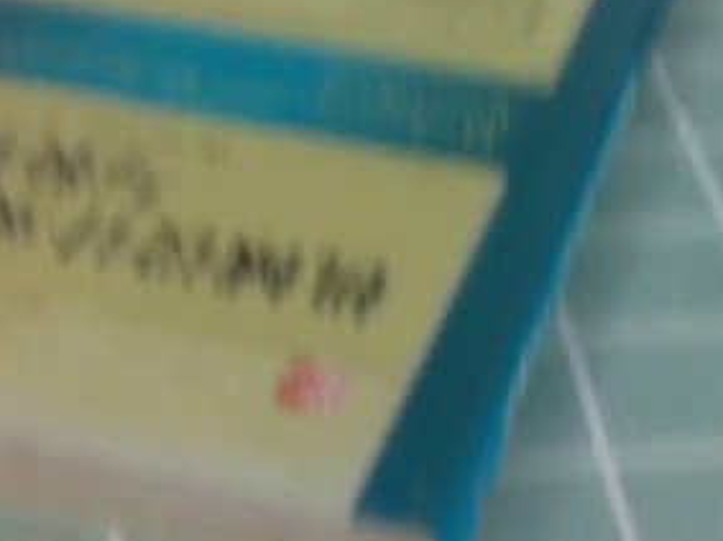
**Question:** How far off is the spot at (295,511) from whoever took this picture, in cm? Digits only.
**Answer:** 28.3

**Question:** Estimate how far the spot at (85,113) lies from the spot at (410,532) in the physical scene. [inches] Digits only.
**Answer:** 6.1

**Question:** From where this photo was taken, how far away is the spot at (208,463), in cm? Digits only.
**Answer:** 28.9

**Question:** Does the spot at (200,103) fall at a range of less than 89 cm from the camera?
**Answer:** Yes.

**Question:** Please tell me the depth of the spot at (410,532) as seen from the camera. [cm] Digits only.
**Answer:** 27.8

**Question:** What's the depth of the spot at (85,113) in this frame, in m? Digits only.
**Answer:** 0.384

